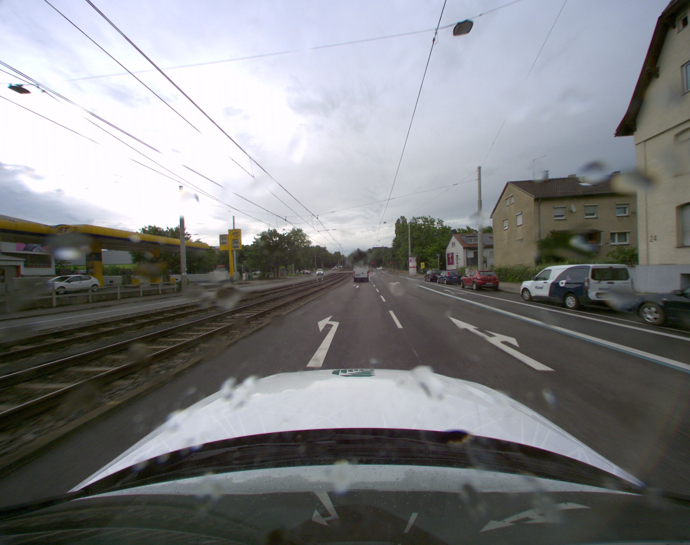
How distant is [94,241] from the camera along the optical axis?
77.7 ft

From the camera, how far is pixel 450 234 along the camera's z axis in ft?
217

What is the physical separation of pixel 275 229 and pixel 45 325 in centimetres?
5704

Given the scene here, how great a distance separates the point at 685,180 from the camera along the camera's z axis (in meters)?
11.2

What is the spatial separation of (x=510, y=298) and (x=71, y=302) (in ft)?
87.6

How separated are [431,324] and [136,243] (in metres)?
31.5

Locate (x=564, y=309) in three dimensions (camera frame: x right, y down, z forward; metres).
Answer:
(8.26, 1.47, 9.93)

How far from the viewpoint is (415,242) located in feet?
215

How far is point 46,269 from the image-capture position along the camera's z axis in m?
39.2

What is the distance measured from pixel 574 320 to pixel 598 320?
1.89 feet

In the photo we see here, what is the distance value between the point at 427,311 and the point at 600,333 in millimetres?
4775

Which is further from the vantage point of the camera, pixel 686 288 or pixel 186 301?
pixel 186 301

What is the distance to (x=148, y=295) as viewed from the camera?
893 inches

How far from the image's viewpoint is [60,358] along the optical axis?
5063 mm

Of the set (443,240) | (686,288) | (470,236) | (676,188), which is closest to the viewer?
(686,288)

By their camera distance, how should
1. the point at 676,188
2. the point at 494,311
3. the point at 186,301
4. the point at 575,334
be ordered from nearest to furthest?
1. the point at 575,334
2. the point at 494,311
3. the point at 676,188
4. the point at 186,301

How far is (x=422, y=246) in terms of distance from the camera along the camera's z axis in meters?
64.2

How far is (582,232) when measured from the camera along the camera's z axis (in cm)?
2511

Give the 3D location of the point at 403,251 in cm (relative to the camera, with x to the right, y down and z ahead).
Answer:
(1463, -515, 6991)

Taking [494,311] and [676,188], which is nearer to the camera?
[494,311]

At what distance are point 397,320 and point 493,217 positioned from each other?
33.2m

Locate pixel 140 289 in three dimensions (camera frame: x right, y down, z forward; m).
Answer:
(-20.29, 1.78, 25.06)

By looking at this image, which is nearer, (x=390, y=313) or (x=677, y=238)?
(x=390, y=313)
